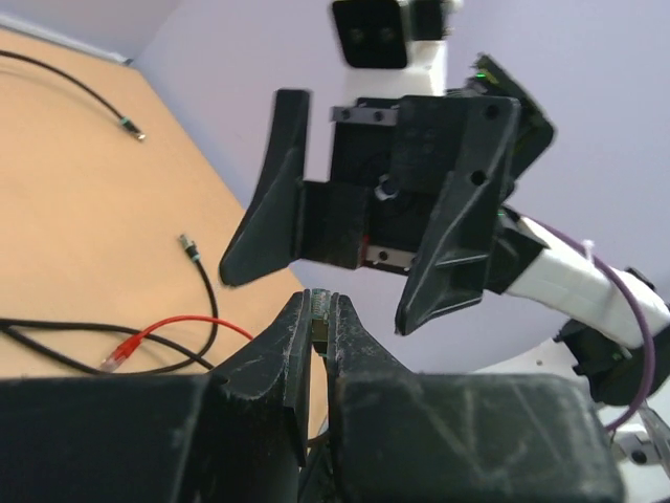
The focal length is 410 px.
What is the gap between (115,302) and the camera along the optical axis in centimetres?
43.0

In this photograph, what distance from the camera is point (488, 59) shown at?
0.268 m

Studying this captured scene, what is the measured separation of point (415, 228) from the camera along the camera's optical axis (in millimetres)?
237

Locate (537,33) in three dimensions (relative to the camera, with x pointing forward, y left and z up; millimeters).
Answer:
(631, -311, 349)

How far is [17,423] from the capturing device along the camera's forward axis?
31 mm

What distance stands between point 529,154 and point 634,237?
20.25 inches

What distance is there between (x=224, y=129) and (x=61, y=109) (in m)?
0.298

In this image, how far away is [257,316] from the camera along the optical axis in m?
0.619

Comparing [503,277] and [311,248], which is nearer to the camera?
[311,248]

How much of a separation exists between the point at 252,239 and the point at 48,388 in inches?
6.64

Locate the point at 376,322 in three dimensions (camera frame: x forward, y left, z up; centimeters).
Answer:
(81.9, -7.7, -12.9)

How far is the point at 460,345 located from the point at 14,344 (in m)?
0.688

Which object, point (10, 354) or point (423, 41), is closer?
point (423, 41)

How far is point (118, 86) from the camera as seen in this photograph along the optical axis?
0.699 meters

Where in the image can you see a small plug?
(319, 315)

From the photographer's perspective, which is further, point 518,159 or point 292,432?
point 518,159

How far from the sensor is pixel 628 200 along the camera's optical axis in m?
0.650

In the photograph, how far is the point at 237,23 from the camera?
746 mm
